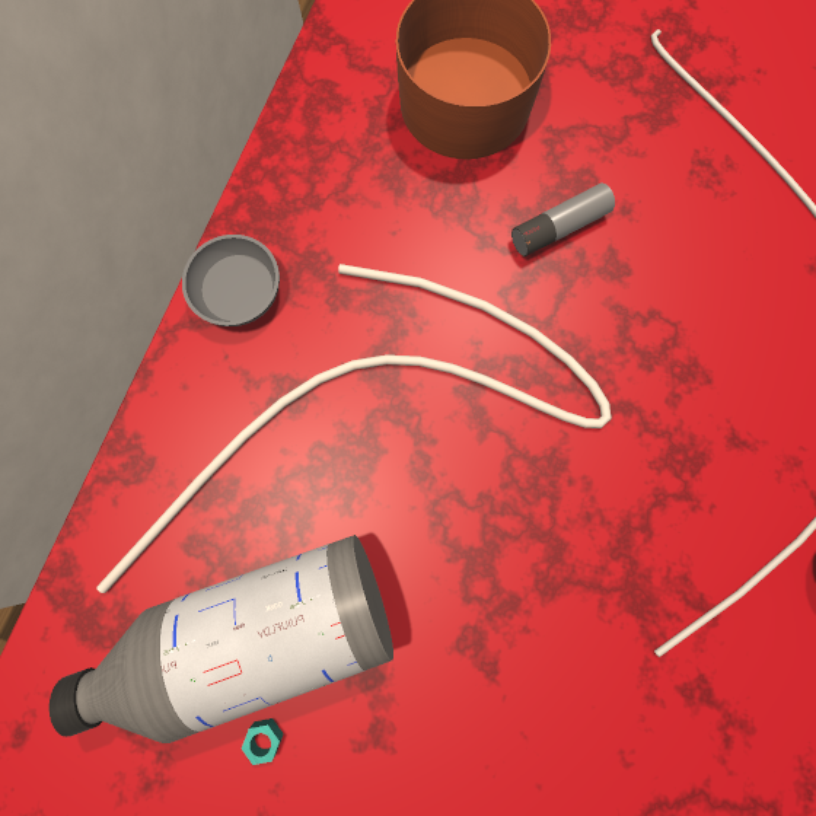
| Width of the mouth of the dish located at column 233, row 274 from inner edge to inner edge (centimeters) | 6.0 |
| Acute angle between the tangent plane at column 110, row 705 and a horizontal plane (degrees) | 34 |
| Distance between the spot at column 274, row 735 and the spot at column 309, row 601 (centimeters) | 10.5 |
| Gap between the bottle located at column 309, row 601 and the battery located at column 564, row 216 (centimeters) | 21.7 |
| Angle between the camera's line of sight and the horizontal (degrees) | 79 |
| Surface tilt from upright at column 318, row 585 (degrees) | 59 |
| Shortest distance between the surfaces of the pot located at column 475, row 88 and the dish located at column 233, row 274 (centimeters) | 13.8 |
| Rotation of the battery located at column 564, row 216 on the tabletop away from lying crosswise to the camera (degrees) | 29 |
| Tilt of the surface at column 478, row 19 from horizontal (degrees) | 88 |
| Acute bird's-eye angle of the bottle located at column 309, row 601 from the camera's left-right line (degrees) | 19 |
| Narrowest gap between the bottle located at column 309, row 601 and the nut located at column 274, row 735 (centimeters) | 2.0 |
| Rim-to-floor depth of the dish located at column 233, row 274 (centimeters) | 1.4 |
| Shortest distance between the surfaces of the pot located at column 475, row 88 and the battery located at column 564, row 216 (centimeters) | 6.2 |
